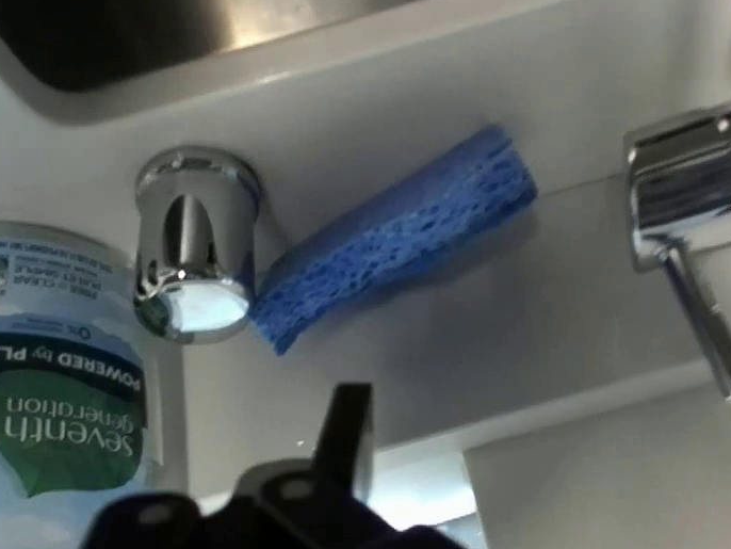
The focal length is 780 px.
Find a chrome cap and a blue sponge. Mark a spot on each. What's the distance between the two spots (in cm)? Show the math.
Chrome cap: at (198, 242), depth ≈ 27.4 cm
Blue sponge: at (398, 239), depth ≈ 26.8 cm
Gap across the image ≈ 7.0 cm
Depth gap = 27.4 − 26.8 = 0.6 cm
Straight-line distance = √(gap across the image² + depth gap²) = √(7.0² + 0.6²) = 7.0 cm
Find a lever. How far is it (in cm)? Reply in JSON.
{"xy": [712, 322], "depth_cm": 24.4}
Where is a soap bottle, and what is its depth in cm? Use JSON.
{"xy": [34, 402], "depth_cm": 25.9}
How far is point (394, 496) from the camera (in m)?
0.327
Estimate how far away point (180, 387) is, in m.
0.327
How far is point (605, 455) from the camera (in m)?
0.313
